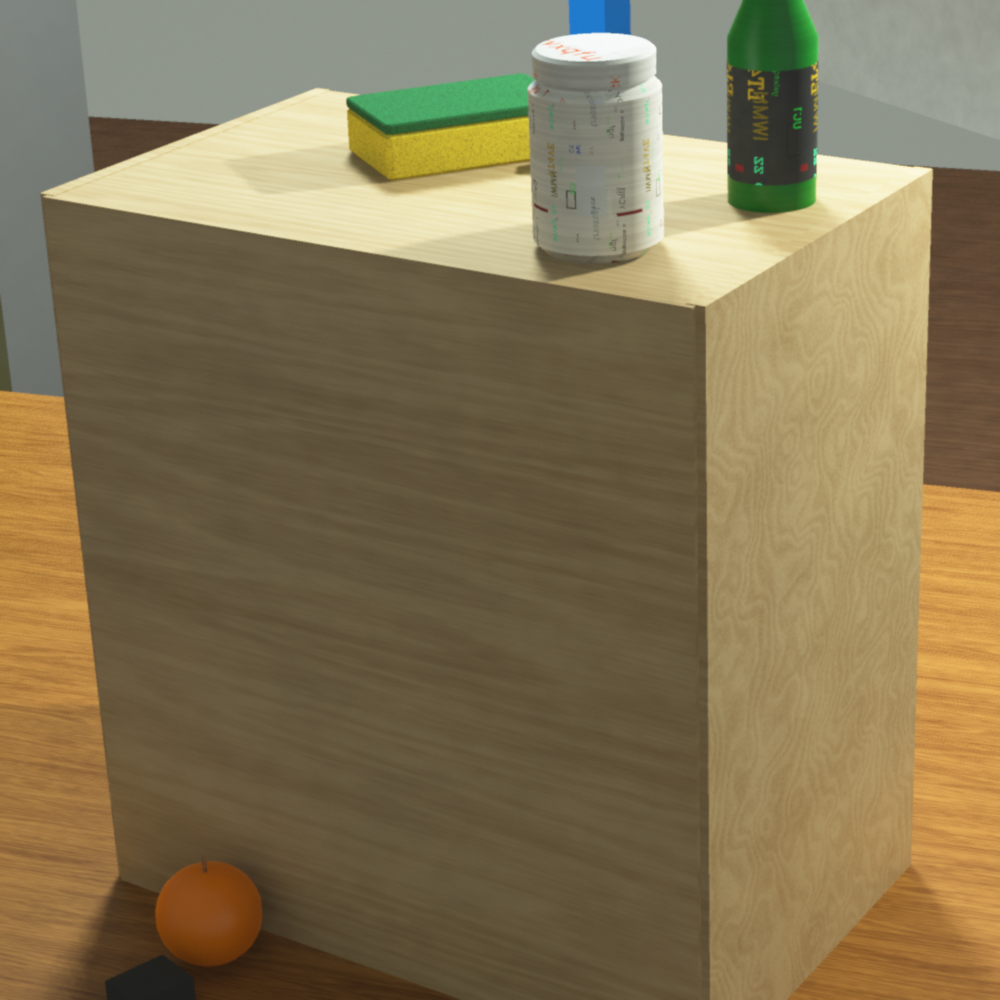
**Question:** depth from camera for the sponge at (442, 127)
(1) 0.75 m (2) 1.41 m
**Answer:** 2

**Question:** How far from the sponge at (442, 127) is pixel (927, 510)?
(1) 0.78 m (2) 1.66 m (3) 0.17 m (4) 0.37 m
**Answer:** 1

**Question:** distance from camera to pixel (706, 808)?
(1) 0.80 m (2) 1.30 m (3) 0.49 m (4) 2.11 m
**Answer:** 2

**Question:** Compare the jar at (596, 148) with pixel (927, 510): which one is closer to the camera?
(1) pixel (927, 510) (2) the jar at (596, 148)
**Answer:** 2

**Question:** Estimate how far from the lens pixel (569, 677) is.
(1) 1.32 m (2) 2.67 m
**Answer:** 1

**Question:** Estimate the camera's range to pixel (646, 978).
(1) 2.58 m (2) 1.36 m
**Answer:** 2

